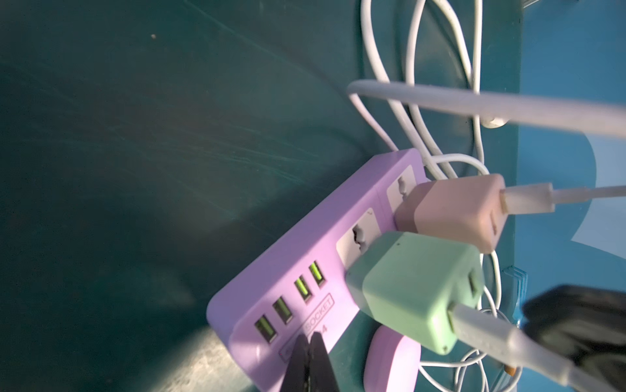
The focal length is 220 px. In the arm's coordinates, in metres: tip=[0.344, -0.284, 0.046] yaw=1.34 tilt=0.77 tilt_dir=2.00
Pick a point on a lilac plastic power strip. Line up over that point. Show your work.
Lilac plastic power strip: at (288, 257)
Going straight down, the gripper lands at: (304, 334)
Offset right in the image ≈ -0.003 m
Offset up in the image ≈ 0.030 m
Image right, in the arm's axes = (cos(yaw), sin(yaw)) = (cos(1.34), sin(1.34)) = (0.229, 0.973)
Image up, in the arm's axes = (-sin(yaw), cos(yaw)) = (-0.973, 0.229)
Move = offset right × image right + offset up × image up = -0.003 × (0.229, 0.973) + 0.030 × (-0.973, 0.229) = (-0.030, 0.004) m
New position = tip + move = (0.344, -0.284) + (-0.030, 0.004) = (0.314, -0.280) m
Length of the move = √((-0.030)² + 0.004²) = 0.030 m
Lined up before moving (within 0.02 m)? 0.030 ≥ 0.02, so no
